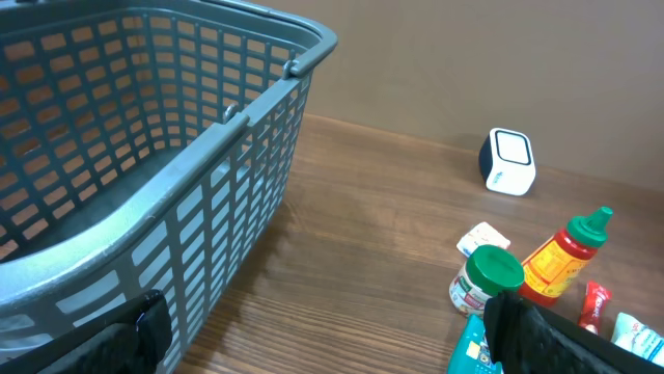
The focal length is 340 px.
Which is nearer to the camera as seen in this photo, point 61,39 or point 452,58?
point 61,39

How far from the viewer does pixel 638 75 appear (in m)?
0.662

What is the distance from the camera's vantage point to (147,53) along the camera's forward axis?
18.55 inches

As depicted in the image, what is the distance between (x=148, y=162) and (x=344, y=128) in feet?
1.382

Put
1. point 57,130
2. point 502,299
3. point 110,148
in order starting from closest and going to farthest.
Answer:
1. point 502,299
2. point 57,130
3. point 110,148

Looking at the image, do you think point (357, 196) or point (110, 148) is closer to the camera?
point (110, 148)

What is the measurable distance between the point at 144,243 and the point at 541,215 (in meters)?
0.700

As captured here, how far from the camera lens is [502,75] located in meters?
0.699

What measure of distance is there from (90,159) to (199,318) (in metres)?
0.269

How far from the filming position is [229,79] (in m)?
0.470

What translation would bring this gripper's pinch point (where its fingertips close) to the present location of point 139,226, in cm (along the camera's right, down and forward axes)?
(-8.1, -1.7, 4.6)

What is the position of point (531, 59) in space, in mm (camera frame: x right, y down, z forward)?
(400, -258, 673)

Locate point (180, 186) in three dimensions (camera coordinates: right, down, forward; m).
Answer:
(-0.074, -0.001, 0.163)

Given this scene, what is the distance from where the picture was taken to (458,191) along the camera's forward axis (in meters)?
0.672

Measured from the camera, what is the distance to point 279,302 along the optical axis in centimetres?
42.6

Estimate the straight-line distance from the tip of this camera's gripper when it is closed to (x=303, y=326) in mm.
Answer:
342

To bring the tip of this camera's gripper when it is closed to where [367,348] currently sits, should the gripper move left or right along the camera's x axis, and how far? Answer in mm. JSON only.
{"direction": "right", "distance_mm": 42}

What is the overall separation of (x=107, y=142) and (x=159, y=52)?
0.477 feet

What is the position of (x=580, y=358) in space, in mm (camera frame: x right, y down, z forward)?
(47, 32, 63)

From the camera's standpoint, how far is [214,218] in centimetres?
26.0

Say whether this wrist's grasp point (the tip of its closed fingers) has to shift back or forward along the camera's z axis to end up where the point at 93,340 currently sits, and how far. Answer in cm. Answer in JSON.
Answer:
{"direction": "back", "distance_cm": 2.8}

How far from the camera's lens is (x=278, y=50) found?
1.454ft

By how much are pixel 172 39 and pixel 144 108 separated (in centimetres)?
11.6

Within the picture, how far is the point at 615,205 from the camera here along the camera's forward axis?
73.5cm

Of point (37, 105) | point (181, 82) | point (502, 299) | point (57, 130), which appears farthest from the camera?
point (181, 82)

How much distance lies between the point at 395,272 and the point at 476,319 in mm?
121

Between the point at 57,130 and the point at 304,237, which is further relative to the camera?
the point at 304,237
